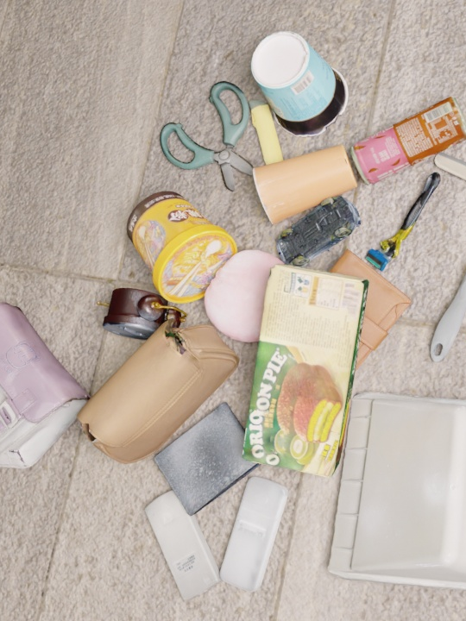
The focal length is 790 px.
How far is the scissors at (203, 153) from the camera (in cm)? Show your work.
Opposite edges: (228, 82), (228, 190)
Physical size parallel to the image plane ≈ 15.4 cm
Apparent size = 190 − 82 = 108 px
Depth = focal length × physical size / apparent size = 790 × 15.4 / 108 = 112.6 cm
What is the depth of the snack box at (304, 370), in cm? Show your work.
Opposite edges: (318, 270), (287, 468)
Physical size parallel to the image plane ≈ 24.0 cm
Apparent size = √((318 − 287)² + (468 − 270)²) = 200 px
Depth = focal length × physical size / apparent size = 790 × 24.0 / 200 = 94.8 cm
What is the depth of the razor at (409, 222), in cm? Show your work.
Opposite edges: (440, 175), (369, 263)
Physical size parallel to the image plane ≈ 14.4 cm
Apparent size = √((440 − 369)² + (263 − 175)²) = 113 px
Depth = focal length × physical size / apparent size = 790 × 14.4 / 113 = 100.7 cm
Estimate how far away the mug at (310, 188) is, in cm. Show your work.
Opposite edges: (258, 197), (351, 164)
Physical size parallel to the image plane ≈ 12.9 cm
Apparent size = √((351 − 258)² + (197 − 164)²) = 99 px
Depth = focal length × physical size / apparent size = 790 × 12.9 / 99 = 102.9 cm
